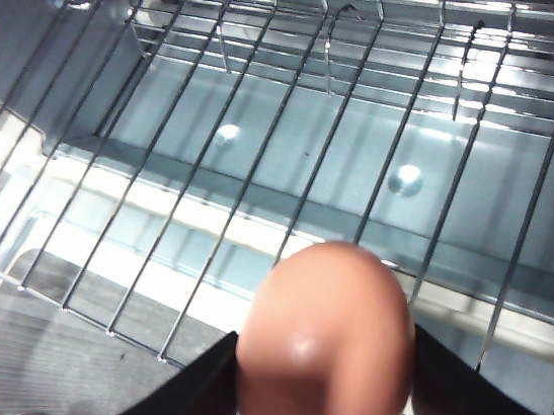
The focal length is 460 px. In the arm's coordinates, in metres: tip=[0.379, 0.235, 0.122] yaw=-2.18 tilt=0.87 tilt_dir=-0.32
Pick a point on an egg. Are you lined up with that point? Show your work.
Egg: pixel (325, 356)
Where the gripper would land if it went straight down: (326, 342)
Gap right in the image ≈ 0.009 m
Gap up in the image ≈ -0.010 m
Image right, in the arm's axes = (cos(yaw), sin(yaw)) = (cos(-2.18), sin(-2.18)) = (-0.572, -0.820)
Image up, in the arm's axes = (-sin(yaw), cos(yaw)) = (0.820, -0.572)
Move = gap right · image right + gap up · image up = 0.009 · (-0.572, -0.820) + (-0.010) · (0.820, -0.572) = (-0.013, -0.002) m
Target = tip + move = (0.379, 0.235) + (-0.013, -0.002) = (0.366, 0.233) m
Distance to move = √((-0.013)² + (-0.002)²) = 0.013 m
Lined up (within 0.02 m)? 0.013 < 0.02, so yes
